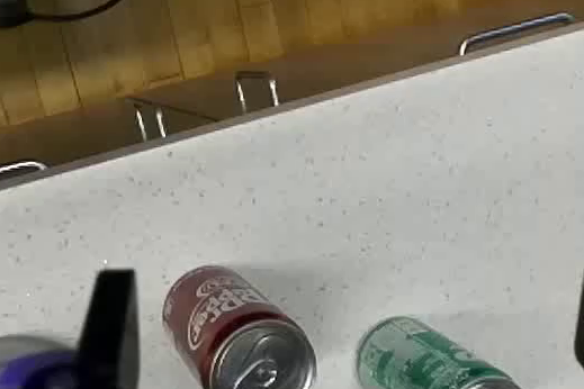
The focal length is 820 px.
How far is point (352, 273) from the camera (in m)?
0.51
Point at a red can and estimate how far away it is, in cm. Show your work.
Pixel: (244, 347)
Edge pixels: (194, 372), (282, 312)
Apparent size = √((282 - 194)² + (372 - 312)²) = 107 px
Real size ≈ 5.2 cm
Distance = focal length · real size / apparent size = 820 · 5.2 / 107 = 39.9 cm
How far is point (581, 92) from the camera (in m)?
0.54
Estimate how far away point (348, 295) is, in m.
0.52
